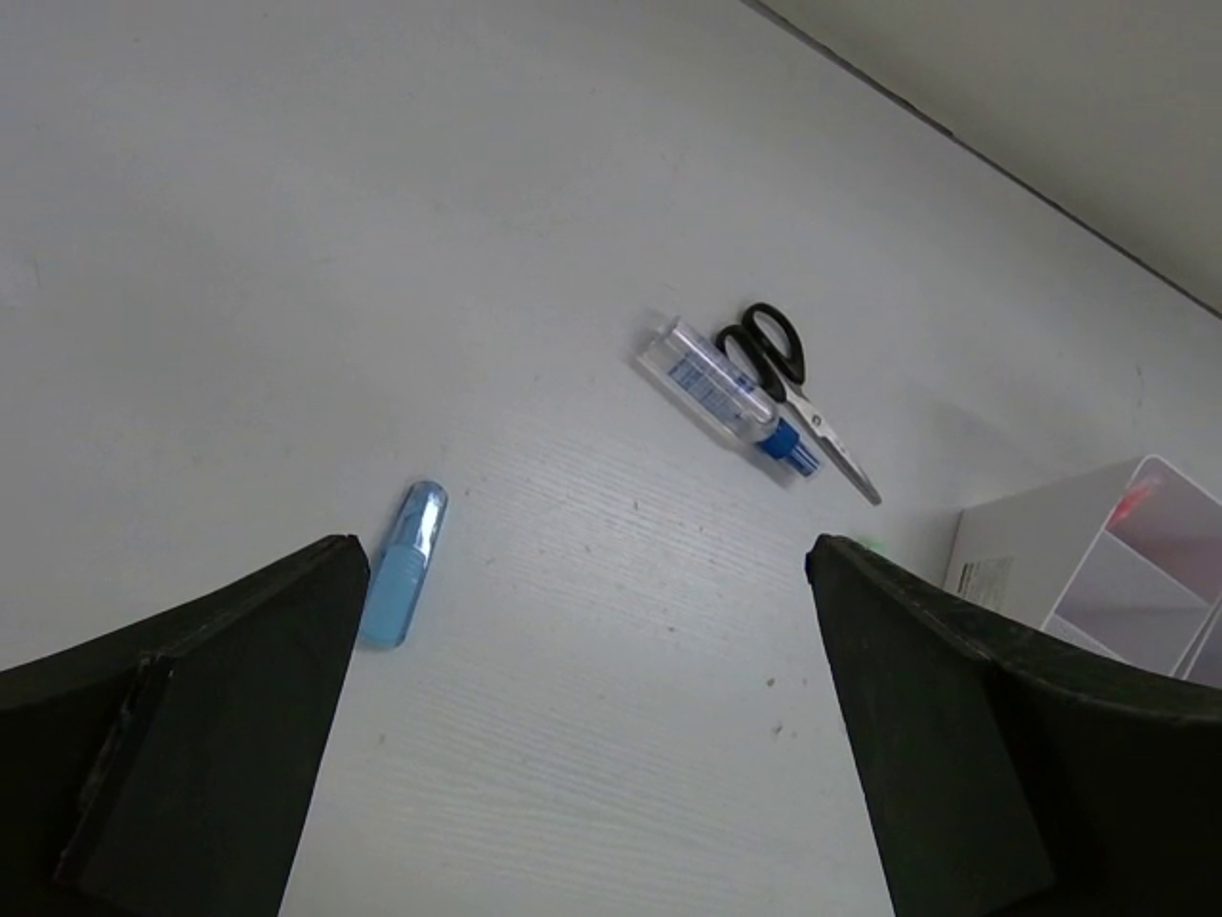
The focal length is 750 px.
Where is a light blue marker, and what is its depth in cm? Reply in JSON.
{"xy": [392, 597], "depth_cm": 35.8}
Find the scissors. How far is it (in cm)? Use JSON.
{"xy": [778, 367], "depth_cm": 49.3}
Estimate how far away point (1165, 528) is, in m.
0.455
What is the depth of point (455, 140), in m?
0.449
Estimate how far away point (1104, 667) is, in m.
0.082
